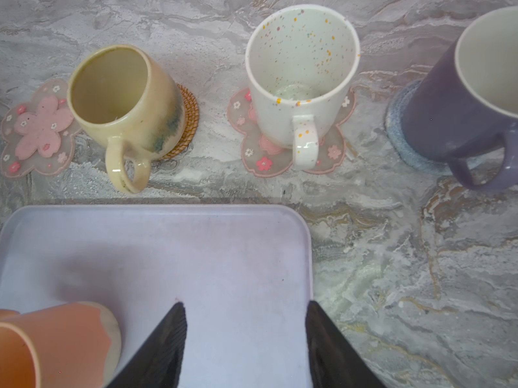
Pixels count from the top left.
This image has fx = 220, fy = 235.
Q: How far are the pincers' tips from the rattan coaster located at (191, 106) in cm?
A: 25.9 centimetres
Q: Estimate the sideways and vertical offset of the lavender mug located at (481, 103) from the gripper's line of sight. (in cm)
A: 16.2 centimetres right, then 7.1 centimetres up
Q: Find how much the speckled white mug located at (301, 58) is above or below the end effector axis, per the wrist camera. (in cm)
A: 10.1 centimetres up
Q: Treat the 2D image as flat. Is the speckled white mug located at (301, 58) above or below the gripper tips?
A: above
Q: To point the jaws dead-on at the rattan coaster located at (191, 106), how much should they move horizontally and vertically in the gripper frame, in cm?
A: 7.1 centimetres left, then 5.2 centimetres up
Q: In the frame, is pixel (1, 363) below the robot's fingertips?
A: yes
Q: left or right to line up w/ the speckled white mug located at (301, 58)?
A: right
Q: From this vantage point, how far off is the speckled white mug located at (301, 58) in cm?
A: 23.0 centimetres
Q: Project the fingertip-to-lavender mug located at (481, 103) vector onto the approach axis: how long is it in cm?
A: 9.7 centimetres
